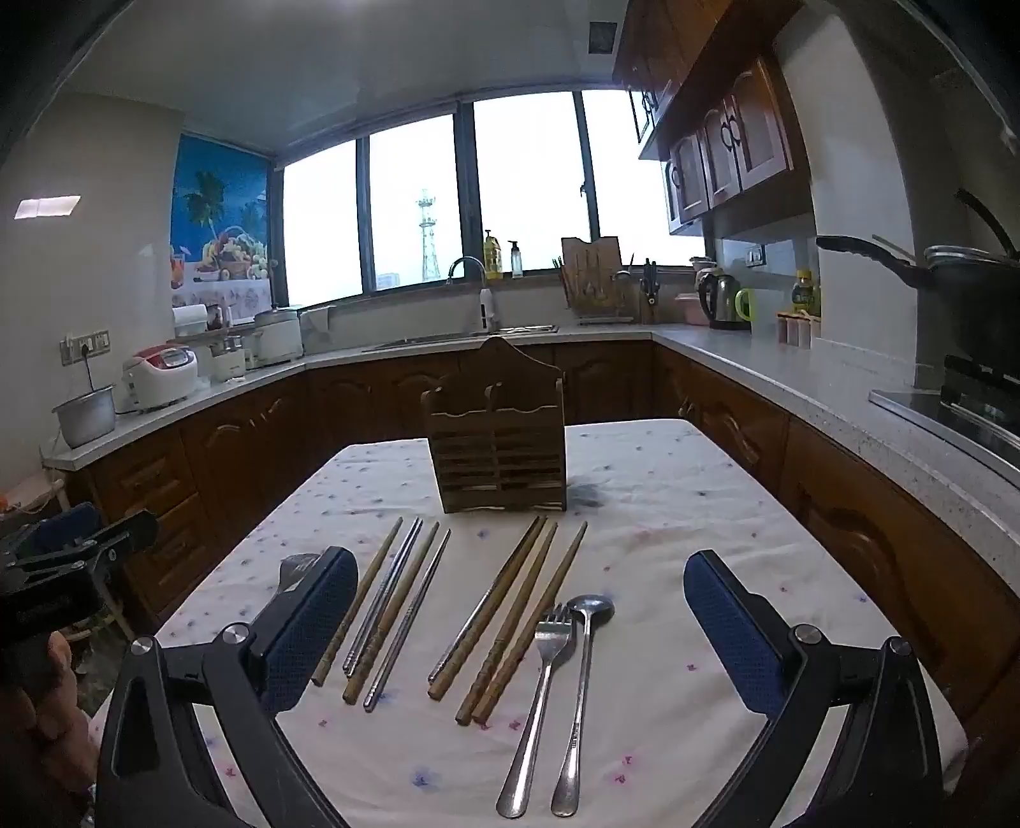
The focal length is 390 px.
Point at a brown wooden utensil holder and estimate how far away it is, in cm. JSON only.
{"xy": [494, 418], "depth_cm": 38.1}
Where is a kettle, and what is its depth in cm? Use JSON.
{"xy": [717, 288], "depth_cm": 136.5}
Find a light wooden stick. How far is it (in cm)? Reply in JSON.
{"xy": [490, 700], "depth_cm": 19.8}
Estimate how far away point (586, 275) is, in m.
1.655
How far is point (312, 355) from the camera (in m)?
1.845
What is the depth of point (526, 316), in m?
1.867
